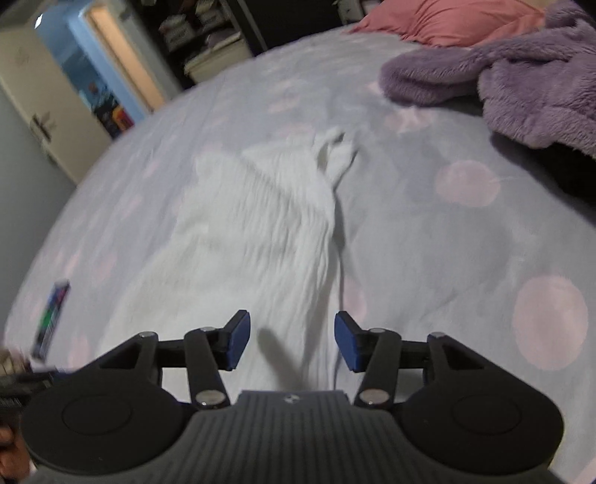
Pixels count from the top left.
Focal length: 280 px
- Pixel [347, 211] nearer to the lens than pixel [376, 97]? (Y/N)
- Y
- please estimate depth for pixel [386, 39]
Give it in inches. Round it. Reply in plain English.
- 26 inches, roughly.
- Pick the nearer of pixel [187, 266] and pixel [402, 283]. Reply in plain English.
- Pixel [402, 283], by the look of it.
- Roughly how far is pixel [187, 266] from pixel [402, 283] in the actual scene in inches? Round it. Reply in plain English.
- The distance is about 8 inches.
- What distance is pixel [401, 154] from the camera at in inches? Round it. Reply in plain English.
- Maybe 11 inches.
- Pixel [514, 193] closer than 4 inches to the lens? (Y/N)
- N
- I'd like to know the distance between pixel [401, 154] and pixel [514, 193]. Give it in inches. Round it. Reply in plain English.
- I'd say 5 inches.
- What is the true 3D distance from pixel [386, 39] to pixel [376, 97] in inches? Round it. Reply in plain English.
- The distance is about 20 inches.
